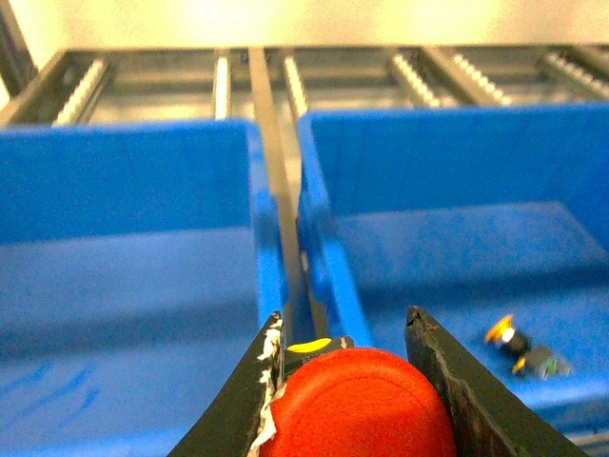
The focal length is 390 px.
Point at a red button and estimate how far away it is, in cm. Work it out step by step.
Location: (356, 402)
Opposite edges: (273, 402), (441, 402)
Size in pixels = 441 - 273 = 168 px
Physical size: about 3.1 cm
Depth = focal length * physical size / size in pixels = 390 * 3.1 / 168 = 7.2 cm
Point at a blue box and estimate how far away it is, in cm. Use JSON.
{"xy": [143, 275], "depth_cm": 45.6}
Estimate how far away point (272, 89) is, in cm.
91.4
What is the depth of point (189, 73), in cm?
95.2
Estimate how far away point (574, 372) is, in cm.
39.0
